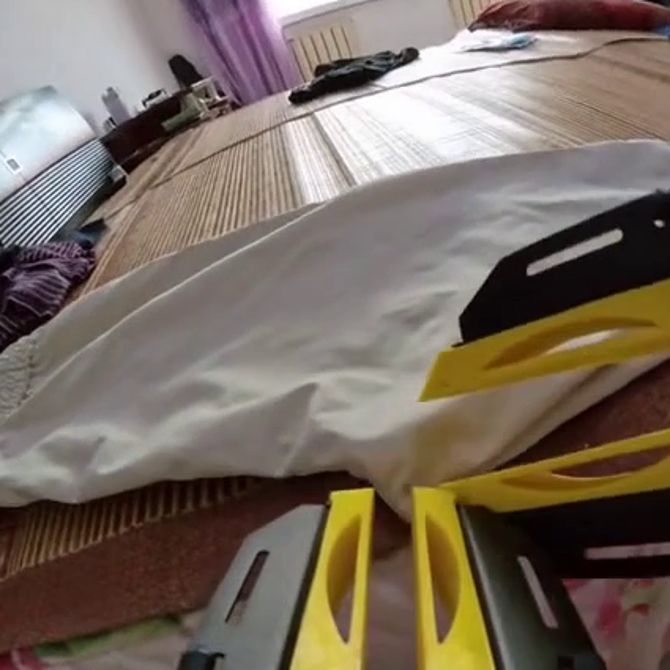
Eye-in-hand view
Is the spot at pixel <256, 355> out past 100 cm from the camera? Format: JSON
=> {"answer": false}
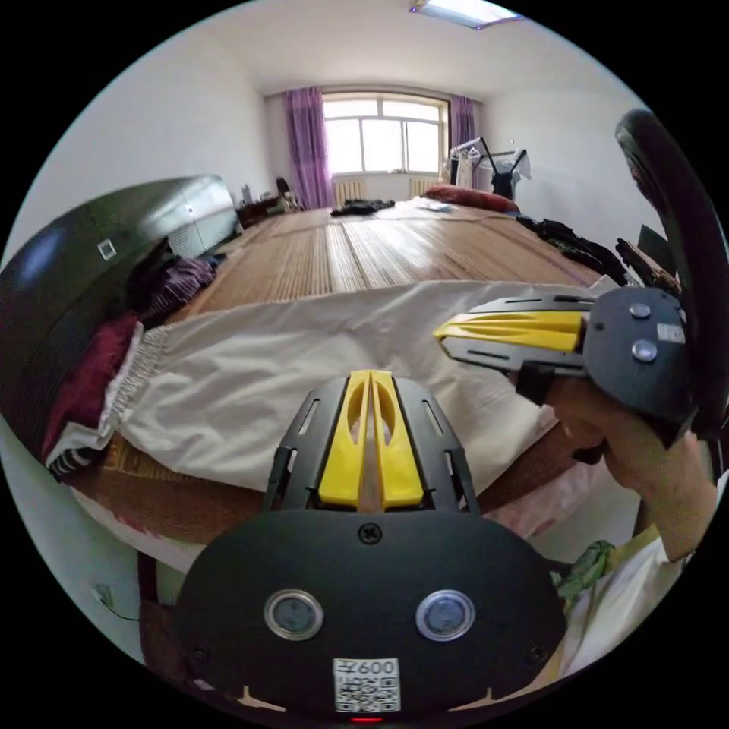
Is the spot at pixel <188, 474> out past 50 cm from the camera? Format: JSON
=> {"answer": false}
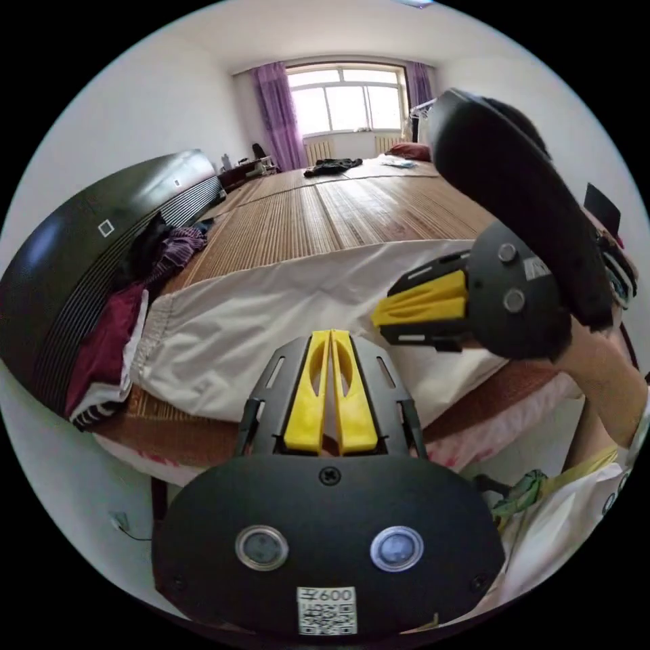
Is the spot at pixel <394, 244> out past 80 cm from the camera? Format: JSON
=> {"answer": false}
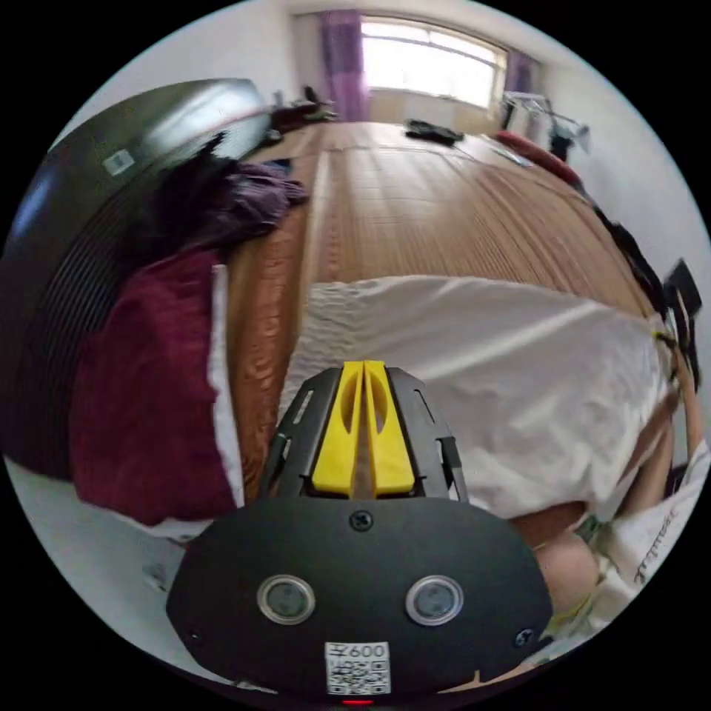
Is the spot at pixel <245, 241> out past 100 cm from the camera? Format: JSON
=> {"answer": false}
